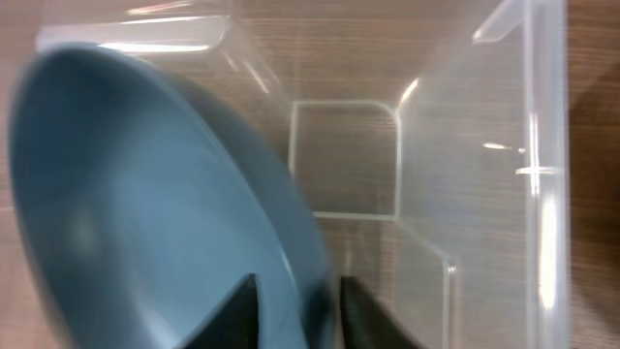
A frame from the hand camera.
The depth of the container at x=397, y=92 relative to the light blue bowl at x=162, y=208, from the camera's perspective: farther.
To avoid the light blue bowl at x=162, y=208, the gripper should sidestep right.
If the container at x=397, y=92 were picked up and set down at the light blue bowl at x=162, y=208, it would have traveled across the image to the left.
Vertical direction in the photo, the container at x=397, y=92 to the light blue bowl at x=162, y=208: down.
